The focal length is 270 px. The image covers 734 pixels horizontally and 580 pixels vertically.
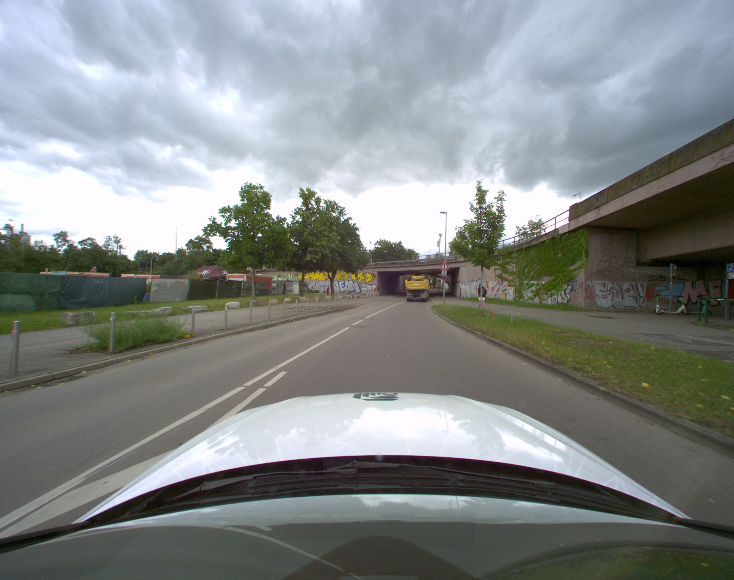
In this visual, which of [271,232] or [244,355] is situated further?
[271,232]

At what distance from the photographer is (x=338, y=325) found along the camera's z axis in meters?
12.2

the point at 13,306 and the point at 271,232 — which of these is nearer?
the point at 13,306

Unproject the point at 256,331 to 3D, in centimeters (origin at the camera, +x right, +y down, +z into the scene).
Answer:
(-427, 158, 1016)

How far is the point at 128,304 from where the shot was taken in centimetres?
1732

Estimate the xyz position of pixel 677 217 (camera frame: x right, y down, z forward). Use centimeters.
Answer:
(1740, -397, 1563)

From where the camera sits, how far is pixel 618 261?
59.1ft

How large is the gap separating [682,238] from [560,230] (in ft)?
20.3

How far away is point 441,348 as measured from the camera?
7254 mm

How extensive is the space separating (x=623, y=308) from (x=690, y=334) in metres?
11.6

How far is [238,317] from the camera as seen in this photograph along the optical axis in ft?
47.9

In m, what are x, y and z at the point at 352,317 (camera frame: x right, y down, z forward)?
(-1.13, 1.62, 15.50)

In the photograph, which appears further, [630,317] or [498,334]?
[630,317]

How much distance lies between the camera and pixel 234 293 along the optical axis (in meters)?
28.1

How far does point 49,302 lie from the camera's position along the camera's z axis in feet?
45.6

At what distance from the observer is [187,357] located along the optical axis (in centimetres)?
629

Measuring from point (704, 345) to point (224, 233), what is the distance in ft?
83.9

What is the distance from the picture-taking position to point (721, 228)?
1369cm

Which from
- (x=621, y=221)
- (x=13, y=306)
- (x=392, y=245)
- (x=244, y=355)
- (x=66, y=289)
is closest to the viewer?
(x=244, y=355)

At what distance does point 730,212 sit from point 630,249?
4719mm

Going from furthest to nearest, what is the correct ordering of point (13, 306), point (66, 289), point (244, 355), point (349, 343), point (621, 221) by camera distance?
point (621, 221)
point (66, 289)
point (13, 306)
point (349, 343)
point (244, 355)

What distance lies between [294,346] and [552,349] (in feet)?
20.5

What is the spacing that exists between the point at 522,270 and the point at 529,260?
1540 mm
